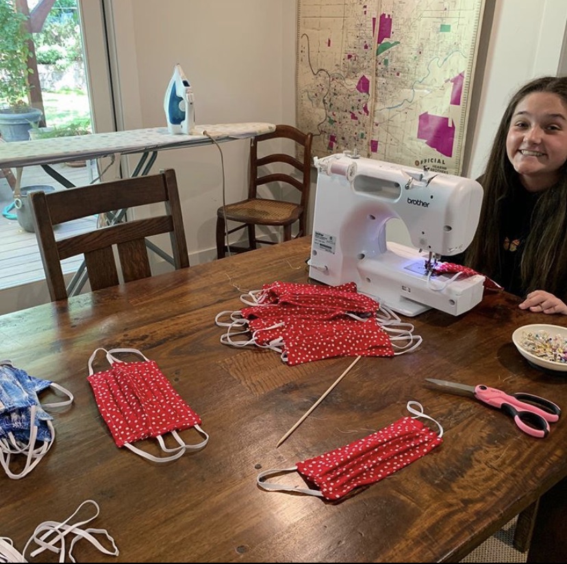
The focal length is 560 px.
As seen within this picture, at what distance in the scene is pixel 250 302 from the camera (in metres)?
1.39

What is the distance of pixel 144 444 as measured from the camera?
0.93 metres

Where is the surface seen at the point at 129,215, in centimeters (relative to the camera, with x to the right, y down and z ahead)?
(-83, -36, 303)

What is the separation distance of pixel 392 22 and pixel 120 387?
232cm

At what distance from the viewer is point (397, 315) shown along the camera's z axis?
1362 mm

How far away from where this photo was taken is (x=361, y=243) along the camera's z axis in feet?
4.78

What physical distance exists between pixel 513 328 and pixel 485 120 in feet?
4.70

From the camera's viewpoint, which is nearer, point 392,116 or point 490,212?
point 490,212

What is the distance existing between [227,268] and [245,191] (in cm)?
198

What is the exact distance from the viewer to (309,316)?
1.32m

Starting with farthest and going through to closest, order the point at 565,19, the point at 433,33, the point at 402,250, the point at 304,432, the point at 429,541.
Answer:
the point at 433,33
the point at 565,19
the point at 402,250
the point at 304,432
the point at 429,541

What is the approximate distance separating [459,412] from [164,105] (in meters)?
2.34

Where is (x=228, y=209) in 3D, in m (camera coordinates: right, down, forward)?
(-0.30, -0.40, 3.08)

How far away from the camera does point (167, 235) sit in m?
3.27

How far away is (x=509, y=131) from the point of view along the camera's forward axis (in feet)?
5.23

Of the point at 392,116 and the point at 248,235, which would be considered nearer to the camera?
the point at 392,116

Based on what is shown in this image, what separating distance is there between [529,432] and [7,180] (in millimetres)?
2567

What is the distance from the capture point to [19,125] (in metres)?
2.60

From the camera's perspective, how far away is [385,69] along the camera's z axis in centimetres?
278

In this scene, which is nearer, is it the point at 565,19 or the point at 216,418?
the point at 216,418

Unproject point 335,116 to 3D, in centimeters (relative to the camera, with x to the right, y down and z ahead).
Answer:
(29, -93, 314)

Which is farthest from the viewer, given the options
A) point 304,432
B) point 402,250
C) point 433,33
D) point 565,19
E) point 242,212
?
point 242,212

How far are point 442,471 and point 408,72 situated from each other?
87.9 inches
